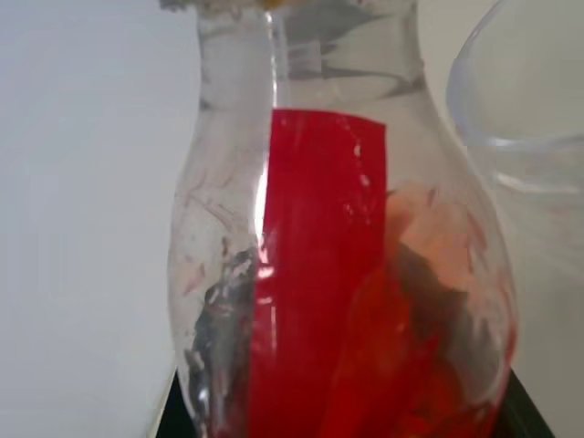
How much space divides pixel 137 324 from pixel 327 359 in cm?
45.5

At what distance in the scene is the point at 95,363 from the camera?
42.1 cm

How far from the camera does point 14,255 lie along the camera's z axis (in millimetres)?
388

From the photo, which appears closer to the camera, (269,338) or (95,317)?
(269,338)

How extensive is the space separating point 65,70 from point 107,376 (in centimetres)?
35.0

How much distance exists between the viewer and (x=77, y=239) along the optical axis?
40.6 centimetres

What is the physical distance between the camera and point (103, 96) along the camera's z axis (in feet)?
1.272

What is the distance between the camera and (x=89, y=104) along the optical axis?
0.385 m

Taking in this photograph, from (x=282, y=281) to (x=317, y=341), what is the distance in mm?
23

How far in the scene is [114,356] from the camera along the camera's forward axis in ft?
1.426

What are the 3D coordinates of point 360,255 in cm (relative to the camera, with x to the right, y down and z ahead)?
(2.2, 1.1, 11.4)

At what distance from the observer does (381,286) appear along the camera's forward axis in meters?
0.077

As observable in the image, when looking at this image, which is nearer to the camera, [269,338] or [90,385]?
[269,338]

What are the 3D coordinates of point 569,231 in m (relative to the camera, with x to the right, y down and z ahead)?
(0.161, 0.006, 0.206)

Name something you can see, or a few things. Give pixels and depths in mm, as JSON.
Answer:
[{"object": "red drink", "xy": [319, 273], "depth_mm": 83}]

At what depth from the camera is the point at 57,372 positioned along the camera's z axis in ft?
1.302

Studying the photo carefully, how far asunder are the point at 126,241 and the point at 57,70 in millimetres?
195
